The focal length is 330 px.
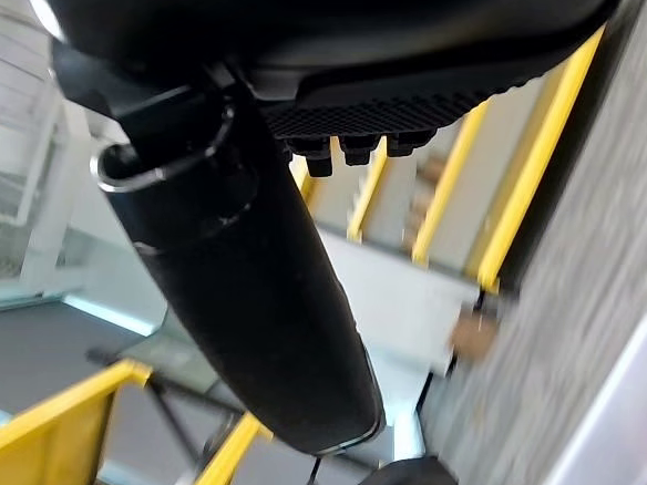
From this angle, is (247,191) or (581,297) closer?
(247,191)

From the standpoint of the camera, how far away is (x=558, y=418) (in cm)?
101.1

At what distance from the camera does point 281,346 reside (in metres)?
0.07

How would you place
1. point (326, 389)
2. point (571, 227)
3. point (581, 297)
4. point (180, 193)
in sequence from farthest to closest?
point (571, 227)
point (581, 297)
point (326, 389)
point (180, 193)

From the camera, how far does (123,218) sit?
2.57 inches

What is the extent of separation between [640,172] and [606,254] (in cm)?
29.5

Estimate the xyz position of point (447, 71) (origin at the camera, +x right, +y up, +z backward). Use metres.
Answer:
(0.022, 0.031, -0.061)

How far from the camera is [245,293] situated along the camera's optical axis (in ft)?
0.24

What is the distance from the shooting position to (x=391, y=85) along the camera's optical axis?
0.216ft

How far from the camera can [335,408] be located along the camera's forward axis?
0.09 metres

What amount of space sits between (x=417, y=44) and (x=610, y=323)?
124.5cm

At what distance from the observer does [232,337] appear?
74 millimetres

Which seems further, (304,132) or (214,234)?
(304,132)

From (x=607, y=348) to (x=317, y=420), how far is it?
3.914 feet

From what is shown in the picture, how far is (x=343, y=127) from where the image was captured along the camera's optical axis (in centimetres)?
9.6

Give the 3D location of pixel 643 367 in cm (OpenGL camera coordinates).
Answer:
(39.2, -15.3, -39.9)

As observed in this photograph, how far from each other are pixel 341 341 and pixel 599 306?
1.29 m

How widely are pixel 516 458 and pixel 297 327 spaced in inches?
57.24

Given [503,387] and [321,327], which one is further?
[503,387]

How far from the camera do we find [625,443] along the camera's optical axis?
1.304 feet

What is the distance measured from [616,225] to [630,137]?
0.39 meters

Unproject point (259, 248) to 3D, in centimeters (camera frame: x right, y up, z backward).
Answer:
(-1.3, -0.1, -6.9)

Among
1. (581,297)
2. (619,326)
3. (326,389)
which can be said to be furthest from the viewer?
(581,297)
